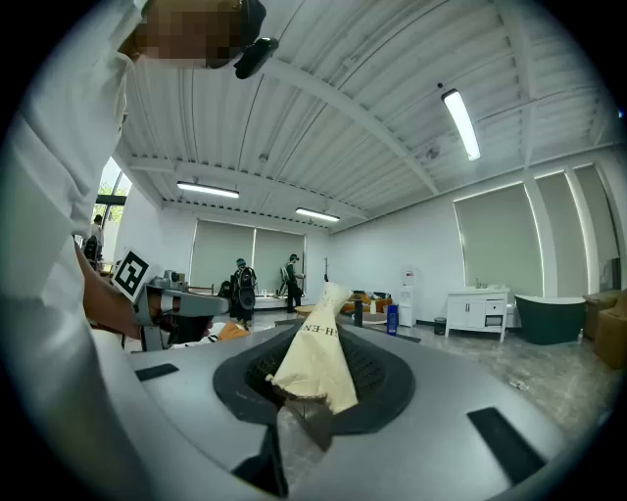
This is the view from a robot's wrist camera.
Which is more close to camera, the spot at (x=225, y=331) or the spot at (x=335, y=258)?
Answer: the spot at (x=225, y=331)
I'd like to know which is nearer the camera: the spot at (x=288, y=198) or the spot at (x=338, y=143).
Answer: the spot at (x=338, y=143)
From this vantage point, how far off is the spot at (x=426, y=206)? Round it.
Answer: 2.9 meters
